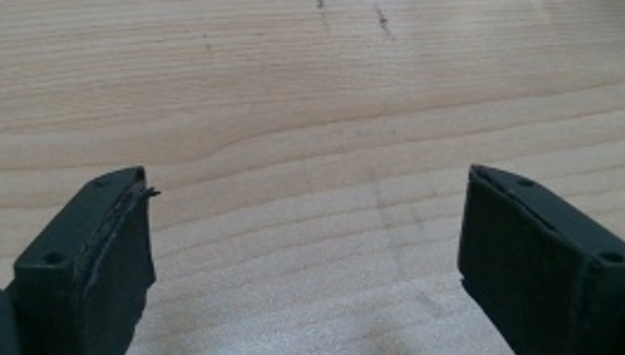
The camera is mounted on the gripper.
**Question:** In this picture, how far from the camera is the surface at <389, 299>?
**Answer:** About 5.4 in.

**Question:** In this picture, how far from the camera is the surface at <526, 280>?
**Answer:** About 3.3 in.

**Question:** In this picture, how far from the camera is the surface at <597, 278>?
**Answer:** About 2.8 in.

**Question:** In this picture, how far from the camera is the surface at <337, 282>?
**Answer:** About 5.4 in.

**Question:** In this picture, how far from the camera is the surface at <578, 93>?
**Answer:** About 7.3 in.

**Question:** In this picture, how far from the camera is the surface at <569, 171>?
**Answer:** About 6.6 in.

